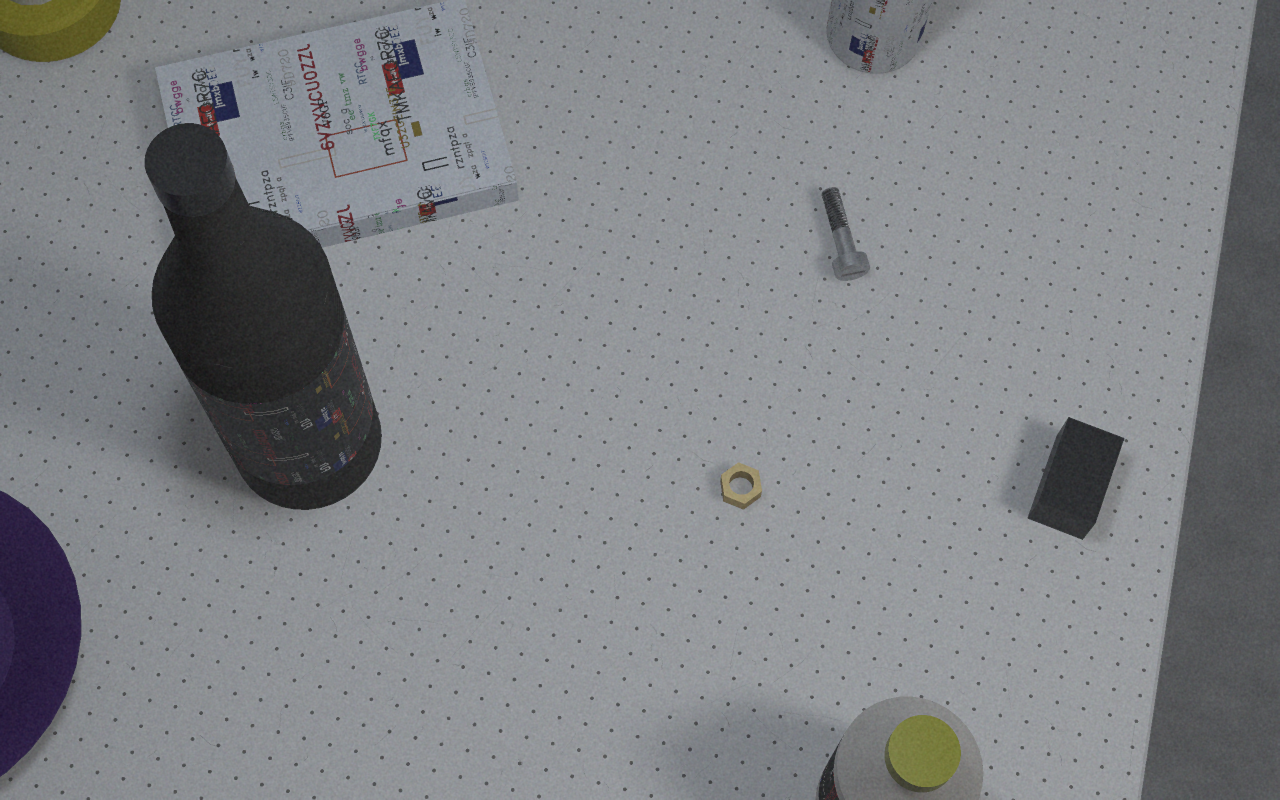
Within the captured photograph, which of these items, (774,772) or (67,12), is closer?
(774,772)

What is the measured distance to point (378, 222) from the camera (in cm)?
101.2

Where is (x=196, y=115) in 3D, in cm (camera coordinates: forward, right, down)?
(102.3, -23.7, -15.2)

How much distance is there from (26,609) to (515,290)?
0.964 feet

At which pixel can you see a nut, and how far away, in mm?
(741, 473), 971 mm

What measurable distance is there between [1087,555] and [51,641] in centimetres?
51.3

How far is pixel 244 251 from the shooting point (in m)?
0.751

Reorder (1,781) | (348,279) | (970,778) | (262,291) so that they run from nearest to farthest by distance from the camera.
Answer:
(262,291) < (970,778) < (1,781) < (348,279)

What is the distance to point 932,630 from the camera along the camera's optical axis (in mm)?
950

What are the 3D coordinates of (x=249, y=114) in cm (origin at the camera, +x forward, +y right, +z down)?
(102.4, -20.8, -15.2)

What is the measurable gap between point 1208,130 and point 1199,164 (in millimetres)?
22

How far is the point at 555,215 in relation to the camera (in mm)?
1029

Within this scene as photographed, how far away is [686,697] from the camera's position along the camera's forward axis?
0.936 m

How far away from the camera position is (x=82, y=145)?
3.414 feet

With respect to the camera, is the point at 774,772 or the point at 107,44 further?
the point at 107,44

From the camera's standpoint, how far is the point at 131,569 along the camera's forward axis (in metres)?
0.956

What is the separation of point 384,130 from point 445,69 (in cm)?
4.9

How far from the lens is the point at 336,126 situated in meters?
1.022
